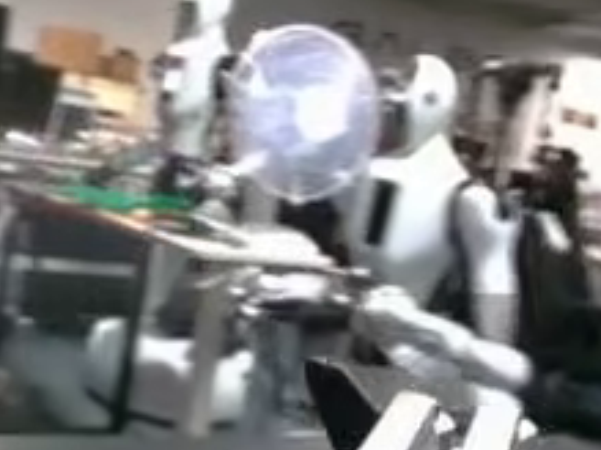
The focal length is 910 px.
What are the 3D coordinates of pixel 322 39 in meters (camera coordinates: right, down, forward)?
(0.037, -0.374, 1.860)

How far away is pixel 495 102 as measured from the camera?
9.336ft

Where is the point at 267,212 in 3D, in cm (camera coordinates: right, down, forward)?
(-7.7, -2.8, 195.6)

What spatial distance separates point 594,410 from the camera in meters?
3.24

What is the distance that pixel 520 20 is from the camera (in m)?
6.65

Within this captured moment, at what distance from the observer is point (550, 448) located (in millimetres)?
935

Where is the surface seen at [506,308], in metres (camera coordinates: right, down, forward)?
(0.416, 0.172, 2.046)

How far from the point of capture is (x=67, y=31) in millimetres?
6522

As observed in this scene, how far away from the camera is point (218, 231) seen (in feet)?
6.26

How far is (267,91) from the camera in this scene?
1787 millimetres

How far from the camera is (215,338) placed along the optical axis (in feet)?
6.21

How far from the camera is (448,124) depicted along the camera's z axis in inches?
88.01
